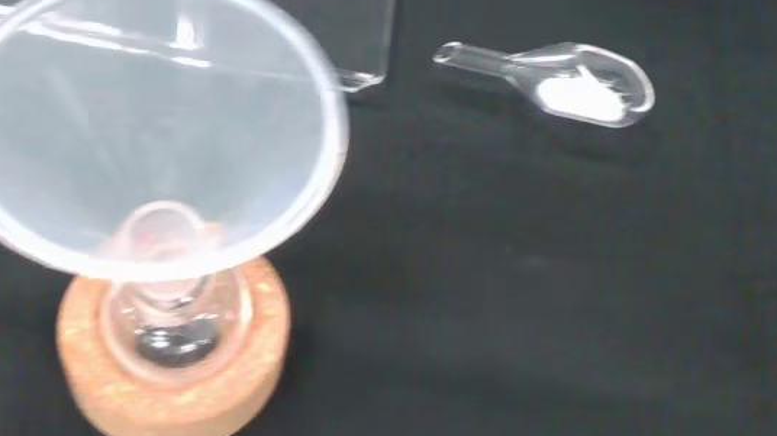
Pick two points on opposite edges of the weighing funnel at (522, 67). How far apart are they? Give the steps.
True size: about 11.7 cm
Opposite edges: (442, 47), (654, 101)
Size in pixels = sqrt((654 - 442)^2 + (101 - 47)^2) = 219 px
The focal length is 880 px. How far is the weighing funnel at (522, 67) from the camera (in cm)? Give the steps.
Distance = focal length * true size / size in pixels = 880 * 11.7 / 219 = 47.0 cm
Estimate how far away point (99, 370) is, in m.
0.324
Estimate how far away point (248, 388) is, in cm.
33.0
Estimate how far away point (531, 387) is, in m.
0.379
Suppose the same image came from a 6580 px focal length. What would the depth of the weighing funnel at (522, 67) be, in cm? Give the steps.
Distance = focal length * true size / size in pixels = 6580 * 11.7 / 219 = 351.5 cm
